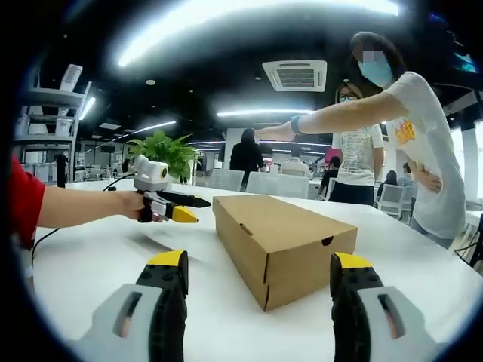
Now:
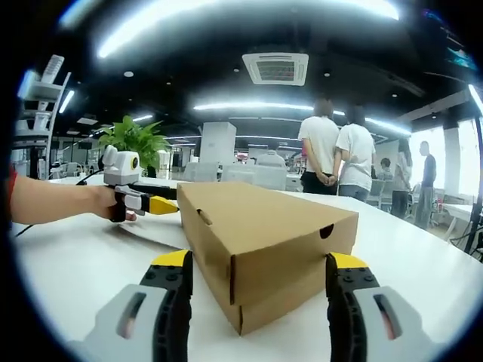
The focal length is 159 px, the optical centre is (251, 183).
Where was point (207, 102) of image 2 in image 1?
[230, 109]
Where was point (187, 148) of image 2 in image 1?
[211, 153]
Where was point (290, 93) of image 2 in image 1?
[311, 99]
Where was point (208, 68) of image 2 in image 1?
[230, 76]
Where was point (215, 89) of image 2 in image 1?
[237, 96]
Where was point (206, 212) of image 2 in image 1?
[244, 223]
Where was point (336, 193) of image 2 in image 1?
[355, 200]
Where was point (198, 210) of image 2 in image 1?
[241, 224]
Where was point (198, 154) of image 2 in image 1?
[223, 159]
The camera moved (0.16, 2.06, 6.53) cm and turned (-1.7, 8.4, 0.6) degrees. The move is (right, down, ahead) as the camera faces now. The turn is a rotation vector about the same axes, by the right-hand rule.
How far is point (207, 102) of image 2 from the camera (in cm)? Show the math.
Same point in image 1: (230, 109)
Lens distortion: too large to triangulate
Depth ≈ 343.6 cm
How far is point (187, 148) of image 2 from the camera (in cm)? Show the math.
Same point in image 1: (211, 153)
Lens distortion: too large to triangulate
Depth ≈ 443.3 cm
